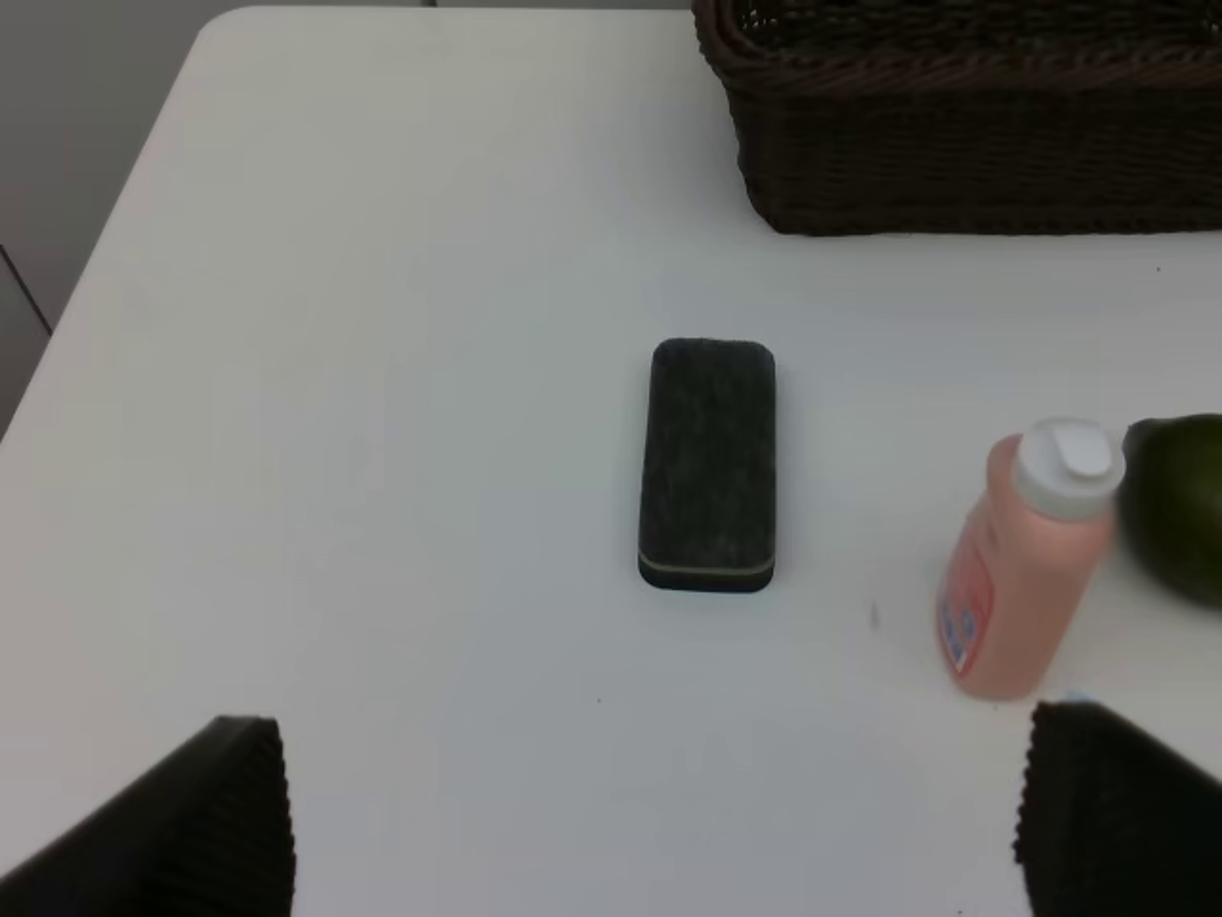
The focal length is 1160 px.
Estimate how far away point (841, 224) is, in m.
0.45
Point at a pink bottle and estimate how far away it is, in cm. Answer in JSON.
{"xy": [1014, 574], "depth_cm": 29.2}
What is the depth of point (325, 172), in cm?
49.1
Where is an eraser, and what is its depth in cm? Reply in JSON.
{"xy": [713, 463], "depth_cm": 37.8}
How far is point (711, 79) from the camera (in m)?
0.52
